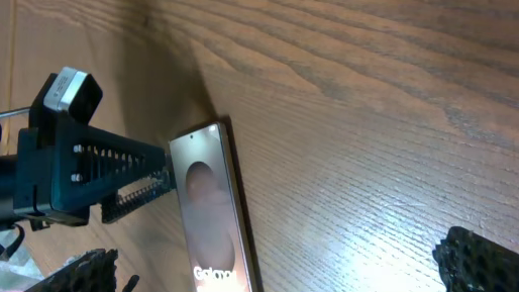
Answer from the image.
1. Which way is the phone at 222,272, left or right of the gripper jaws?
Left
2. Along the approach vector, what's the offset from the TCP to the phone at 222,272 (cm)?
Roughly 13.8 centimetres
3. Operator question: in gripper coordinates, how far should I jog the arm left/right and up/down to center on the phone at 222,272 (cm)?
Left by 3.7 centimetres, down by 14.1 centimetres
